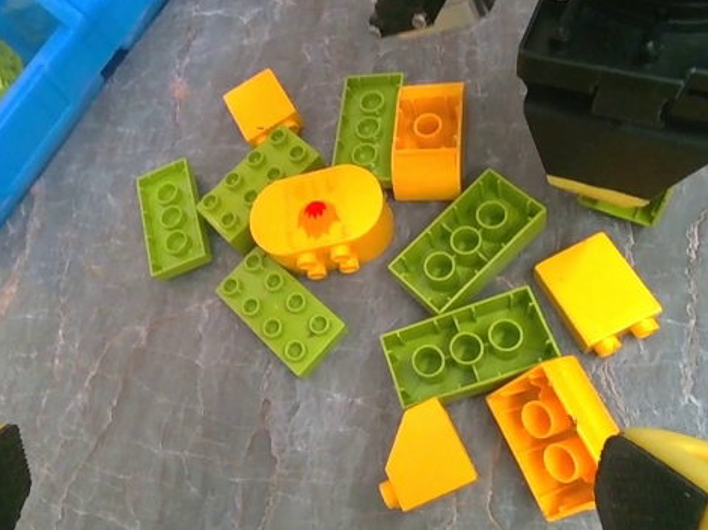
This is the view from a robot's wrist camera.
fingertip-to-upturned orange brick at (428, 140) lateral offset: 5 cm to the right
